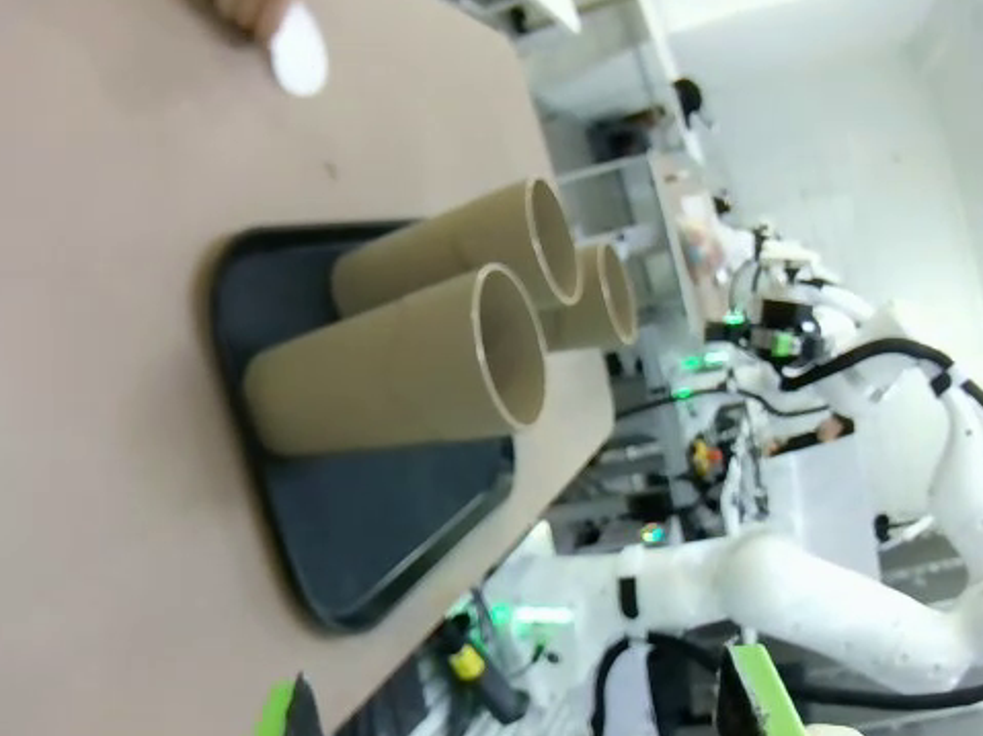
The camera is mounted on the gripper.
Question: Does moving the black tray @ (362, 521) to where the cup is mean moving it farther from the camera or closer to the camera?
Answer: closer

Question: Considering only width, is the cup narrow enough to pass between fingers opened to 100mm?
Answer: yes

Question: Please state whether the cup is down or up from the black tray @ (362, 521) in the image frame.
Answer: up

